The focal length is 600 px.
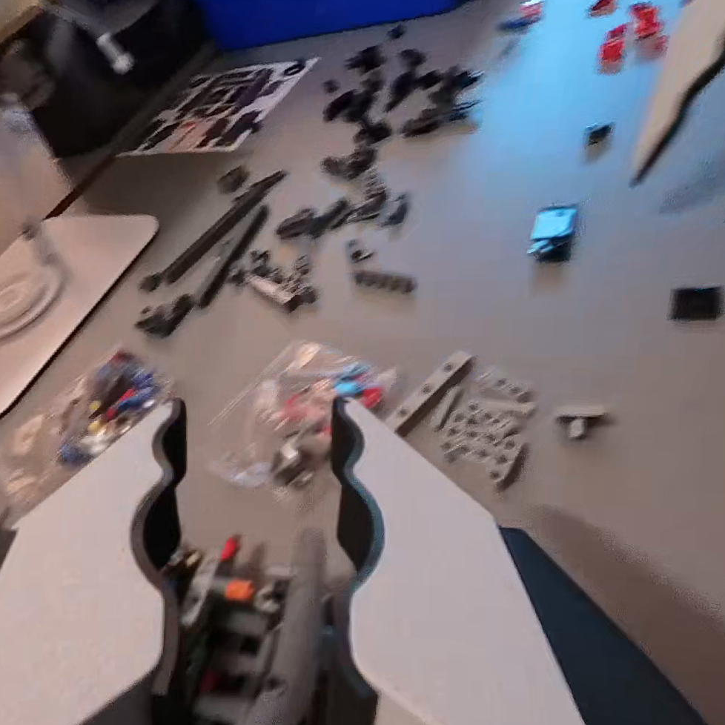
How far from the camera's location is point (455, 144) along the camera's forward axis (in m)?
0.454

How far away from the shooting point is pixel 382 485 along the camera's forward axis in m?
0.102

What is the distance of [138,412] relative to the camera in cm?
31.7

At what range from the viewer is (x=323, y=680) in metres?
0.188

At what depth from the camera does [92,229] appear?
507 millimetres

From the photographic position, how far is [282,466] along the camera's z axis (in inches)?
10.50

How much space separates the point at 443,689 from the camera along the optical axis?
0.066 m

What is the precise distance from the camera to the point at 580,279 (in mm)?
330
